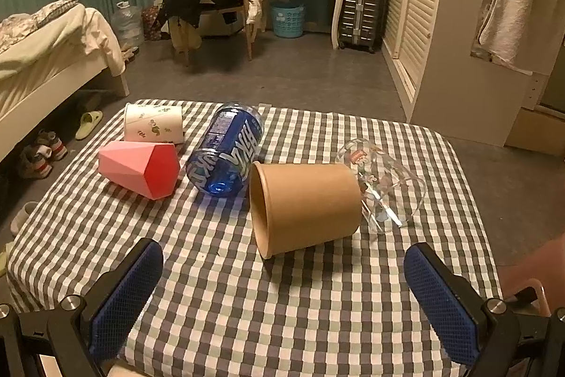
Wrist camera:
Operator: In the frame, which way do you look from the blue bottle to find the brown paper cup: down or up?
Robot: Down.
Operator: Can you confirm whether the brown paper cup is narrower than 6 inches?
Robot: Yep.
